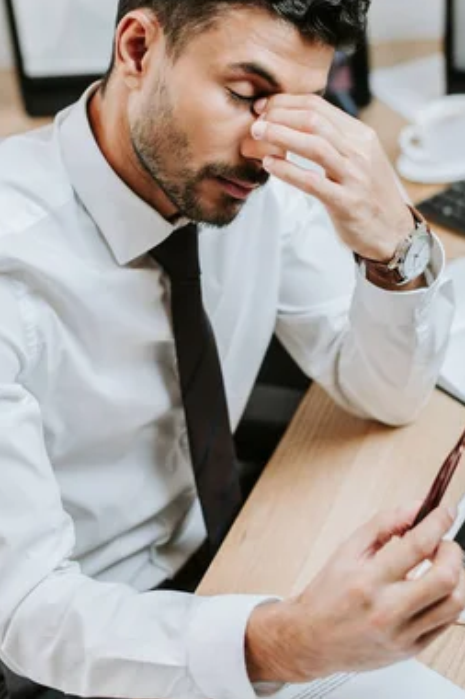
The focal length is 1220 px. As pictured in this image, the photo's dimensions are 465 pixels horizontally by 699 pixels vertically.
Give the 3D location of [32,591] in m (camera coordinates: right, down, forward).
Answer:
(-0.17, 0.21, 1.08)

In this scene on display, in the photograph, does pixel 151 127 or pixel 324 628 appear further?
pixel 151 127

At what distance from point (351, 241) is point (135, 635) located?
1.49ft

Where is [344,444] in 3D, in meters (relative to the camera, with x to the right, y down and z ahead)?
(0.12, 0.10, 1.31)

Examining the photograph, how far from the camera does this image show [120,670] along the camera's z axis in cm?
103

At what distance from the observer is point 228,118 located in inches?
44.6

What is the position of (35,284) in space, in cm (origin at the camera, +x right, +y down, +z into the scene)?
(-19, -6, 118)

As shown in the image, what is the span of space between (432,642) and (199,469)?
0.35 m

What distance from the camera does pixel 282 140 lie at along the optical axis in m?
1.13

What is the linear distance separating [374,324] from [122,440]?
298 mm

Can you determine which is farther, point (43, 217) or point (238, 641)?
point (43, 217)

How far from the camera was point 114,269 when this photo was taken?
1.24 m

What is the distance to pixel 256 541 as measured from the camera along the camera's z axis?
3.86 ft

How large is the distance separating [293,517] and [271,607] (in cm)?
19

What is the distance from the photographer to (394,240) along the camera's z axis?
1252 mm

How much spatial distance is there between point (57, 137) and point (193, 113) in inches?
7.1

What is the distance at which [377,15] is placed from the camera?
2.15 metres

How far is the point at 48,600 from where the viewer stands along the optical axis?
3.50 feet

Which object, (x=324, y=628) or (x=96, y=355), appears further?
(x=96, y=355)

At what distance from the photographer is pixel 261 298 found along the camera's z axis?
4.62 ft

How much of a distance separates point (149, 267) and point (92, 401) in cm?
15
